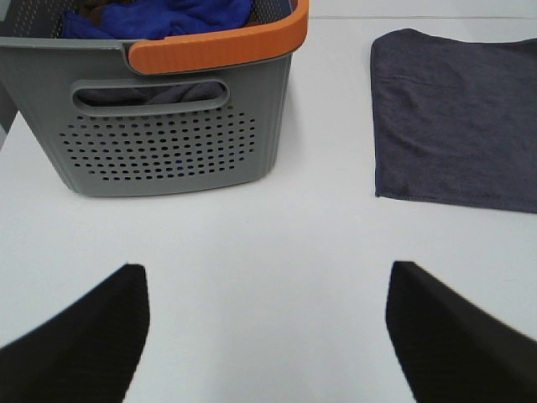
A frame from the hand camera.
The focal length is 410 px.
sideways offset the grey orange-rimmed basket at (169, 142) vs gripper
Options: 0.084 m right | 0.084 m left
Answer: 0.084 m left
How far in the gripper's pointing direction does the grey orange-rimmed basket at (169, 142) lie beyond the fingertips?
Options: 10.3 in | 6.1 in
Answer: 10.3 in
